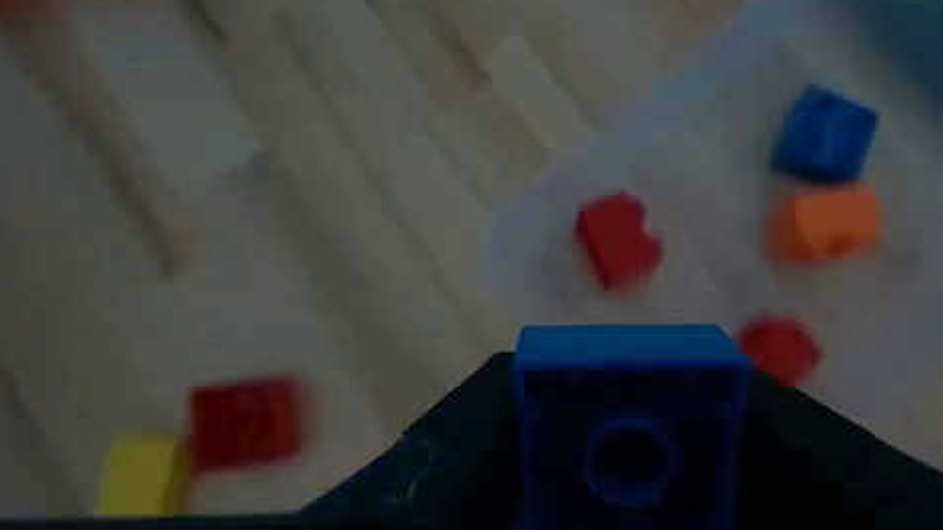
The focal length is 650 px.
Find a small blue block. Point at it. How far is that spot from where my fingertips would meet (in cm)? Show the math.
Where the fingertips would meet: at (625, 380), depth ≈ 10.9 cm
Small blue block: at (828, 130), depth ≈ 25.9 cm
Ahead = object depth − fingertip depth = 25.9 − 10.9 = 15.0 cm
Right of the fingertips ≈ 9.6 cm
Down from the fingertips ≈ -7.4 cm
Total distance = √(ahead² + right² + down²) = √(15.0² + 9.6² + (-7.4)²) = 19.3 cm
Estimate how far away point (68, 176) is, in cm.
27.1
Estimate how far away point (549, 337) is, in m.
0.09
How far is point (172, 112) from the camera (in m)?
0.28
